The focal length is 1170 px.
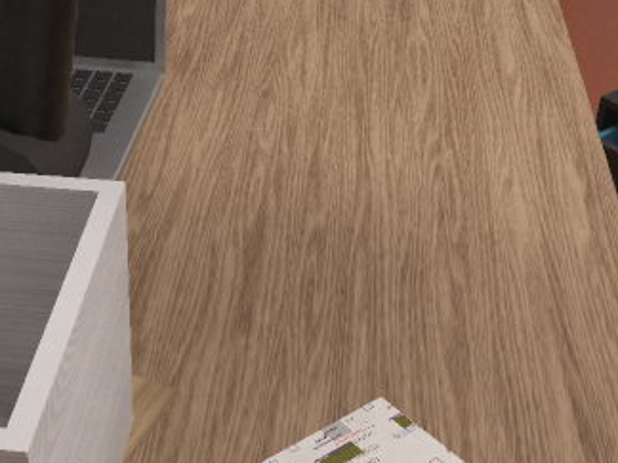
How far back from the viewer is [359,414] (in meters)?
0.697

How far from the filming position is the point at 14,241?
0.619 meters

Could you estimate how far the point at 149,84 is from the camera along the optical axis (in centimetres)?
104.6

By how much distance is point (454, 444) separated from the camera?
70.7 cm
